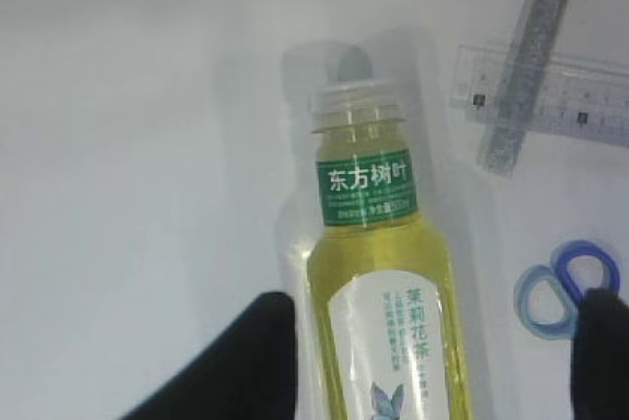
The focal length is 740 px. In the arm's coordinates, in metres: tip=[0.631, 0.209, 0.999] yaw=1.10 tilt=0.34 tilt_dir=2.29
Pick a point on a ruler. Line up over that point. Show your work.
Ruler: pixel (625, 105)
Spot straight below the gripper: (370, 204)
Offset right in the picture ≈ 0.127 m
Offset up in the picture ≈ 0.041 m
Picture right, in the arm's axes = (cos(yaw), sin(yaw)) = (cos(1.10), sin(1.10)) = (0.454, 0.891)
Picture up, in the arm's axes = (-sin(yaw), cos(yaw)) = (-0.891, 0.454)
Move = offset right × picture right + offset up × picture up = 0.127 × (0.454, 0.891) + 0.041 × (-0.891, 0.454) = (0.021, 0.132) m
Target = tip + move = (0.631, 0.209) + (0.021, 0.132) = (0.652, 0.341) m
Distance to move = √(0.021² + 0.132²) = 0.134 m
Already lined up (within 0.02 m)? 0.134 ≥ 0.02, so no
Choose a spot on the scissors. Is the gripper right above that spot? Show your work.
Scissors: pixel (559, 276)
Spot straight below the gripper: (370, 204)
Offset right in the picture ≈ 0.096 m
Offset up in the picture ≈ -0.042 m
Picture right, in the arm's axes = (cos(yaw), sin(yaw)) = (cos(1.10), sin(1.10)) = (0.454, 0.891)
Picture up, in the arm's axes = (-sin(yaw), cos(yaw)) = (-0.891, 0.454)
Move = offset right × picture right + offset up × picture up = 0.096 × (0.454, 0.891) + (-0.042) × (-0.891, 0.454) = (0.081, 0.066) m
Target = tip + move = (0.631, 0.209) + (0.081, 0.066) = (0.712, 0.275) m
Distance to move = √(0.081² + 0.066²) = 0.104 m
Lined up (within 0.02 m)? 0.104 ≥ 0.02, so no
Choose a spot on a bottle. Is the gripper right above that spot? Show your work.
Bottle: pixel (379, 266)
Spot straight below the gripper: (370, 204)
Offset right in the picture ≈ 0.004 m
Offset up in the picture ≈ -0.024 m
Picture right, in the arm's axes = (cos(yaw), sin(yaw)) = (cos(1.10), sin(1.10)) = (0.454, 0.891)
Picture up, in the arm's axes = (-sin(yaw), cos(yaw)) = (-0.891, 0.454)
Move = offset right × picture right + offset up × picture up = 0.004 × (0.454, 0.891) + (-0.024) × (-0.891, 0.454) = (0.023, -0.007) m
Target = tip + move = (0.631, 0.209) + (0.023, -0.007) = (0.654, 0.202) m
Distance to move = √(0.023² + (-0.007)²) = 0.024 m
Lined up (within 0.02 m)? 0.024 ≥ 0.02, so no
